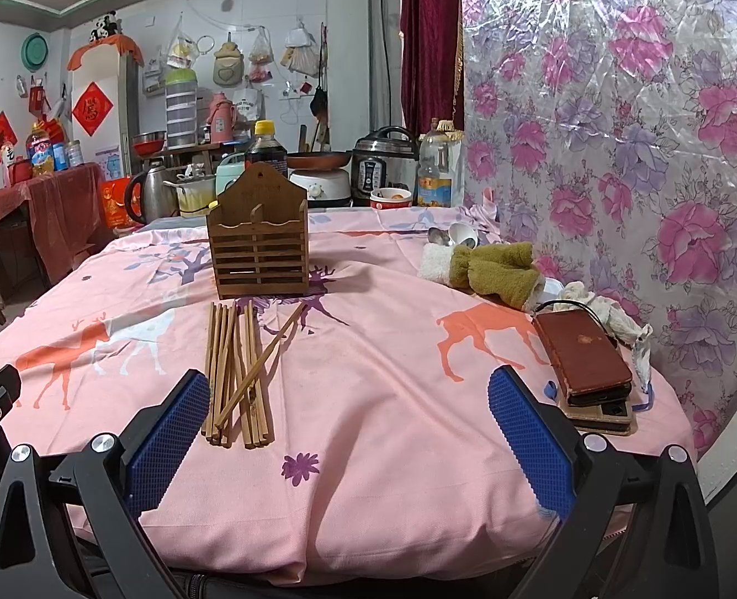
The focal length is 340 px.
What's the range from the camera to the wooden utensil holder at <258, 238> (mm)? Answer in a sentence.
The distance from the camera to the wooden utensil holder at <258, 238> is 464mm.
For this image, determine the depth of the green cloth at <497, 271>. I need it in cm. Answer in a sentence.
From where the picture was taken, the green cloth at <497, 271> is about 45.3cm away.
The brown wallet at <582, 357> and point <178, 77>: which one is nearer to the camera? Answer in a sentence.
When the brown wallet at <582, 357> and point <178, 77> are compared by distance to the camera, the closer is the brown wallet at <582, 357>.
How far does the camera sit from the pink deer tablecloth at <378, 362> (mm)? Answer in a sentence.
The camera sees the pink deer tablecloth at <378, 362> at a depth of 361mm.
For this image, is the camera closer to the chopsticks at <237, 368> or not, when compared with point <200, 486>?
No.
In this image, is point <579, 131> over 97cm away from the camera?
No.
